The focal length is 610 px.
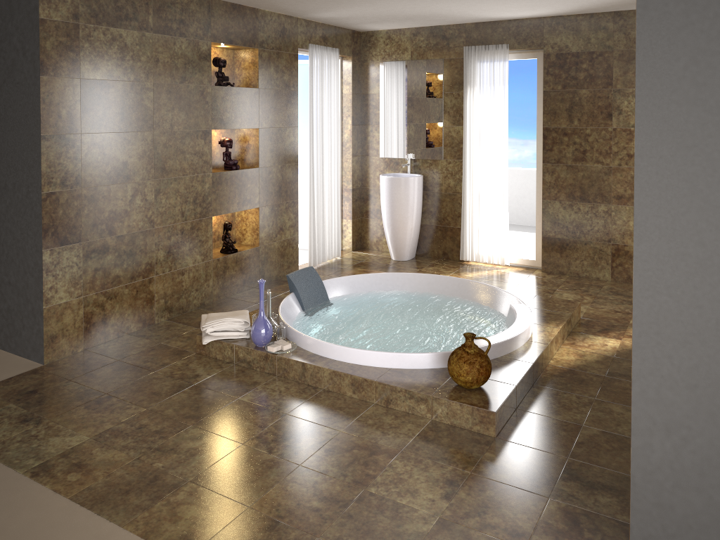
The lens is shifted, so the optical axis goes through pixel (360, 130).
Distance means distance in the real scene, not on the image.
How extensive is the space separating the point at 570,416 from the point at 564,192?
2.99m

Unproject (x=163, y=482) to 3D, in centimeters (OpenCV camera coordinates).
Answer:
(-83, 149, 256)

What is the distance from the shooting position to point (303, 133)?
23.1ft

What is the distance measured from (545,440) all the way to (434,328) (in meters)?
1.34

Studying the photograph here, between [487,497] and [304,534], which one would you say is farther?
[487,497]

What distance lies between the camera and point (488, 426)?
9.63ft

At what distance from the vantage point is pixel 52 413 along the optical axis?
10.4 feet

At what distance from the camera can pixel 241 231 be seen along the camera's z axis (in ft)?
18.4

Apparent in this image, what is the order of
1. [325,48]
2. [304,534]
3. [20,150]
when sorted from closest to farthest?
[304,534], [20,150], [325,48]

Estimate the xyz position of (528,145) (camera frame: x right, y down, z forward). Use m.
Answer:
(5.76, 0.54, 20.79)

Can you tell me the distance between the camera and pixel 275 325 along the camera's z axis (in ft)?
12.8

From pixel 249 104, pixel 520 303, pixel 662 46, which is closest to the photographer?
pixel 662 46

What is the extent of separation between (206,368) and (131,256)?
1059mm

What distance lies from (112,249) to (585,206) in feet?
13.6

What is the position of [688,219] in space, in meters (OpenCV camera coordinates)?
(1.04, 0.28, 1.93)

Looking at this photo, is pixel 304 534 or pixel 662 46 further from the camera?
pixel 304 534

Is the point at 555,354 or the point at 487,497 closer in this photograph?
the point at 487,497

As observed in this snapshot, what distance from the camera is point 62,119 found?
3.85 metres

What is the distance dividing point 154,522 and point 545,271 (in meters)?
4.48

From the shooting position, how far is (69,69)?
3.88 m

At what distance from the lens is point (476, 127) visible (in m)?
6.24

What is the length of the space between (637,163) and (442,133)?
4469mm

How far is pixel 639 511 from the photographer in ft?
6.64
